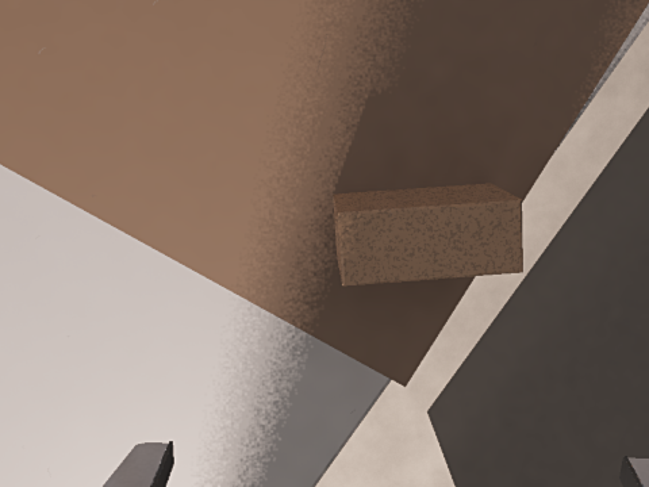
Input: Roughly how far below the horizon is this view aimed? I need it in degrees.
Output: approx. 79 degrees
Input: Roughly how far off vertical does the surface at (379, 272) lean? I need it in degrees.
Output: approx. 90 degrees
